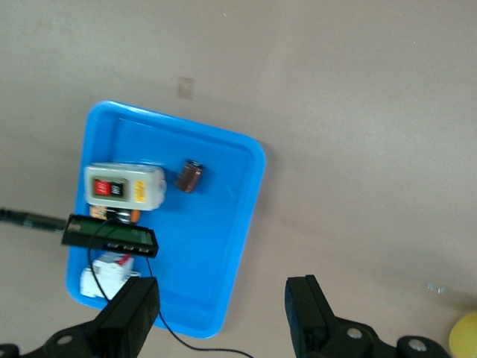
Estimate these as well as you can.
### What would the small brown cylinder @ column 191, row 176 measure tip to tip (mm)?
Around 47 millimetres long.

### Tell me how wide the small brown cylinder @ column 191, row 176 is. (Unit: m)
I'd put it at 0.028 metres.

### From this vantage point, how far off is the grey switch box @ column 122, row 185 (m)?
0.396 metres or so.

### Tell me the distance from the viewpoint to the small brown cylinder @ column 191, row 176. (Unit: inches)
Approximately 16.3 inches.

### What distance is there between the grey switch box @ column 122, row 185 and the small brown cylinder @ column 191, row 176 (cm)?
About 9.4 centimetres, straight-line.

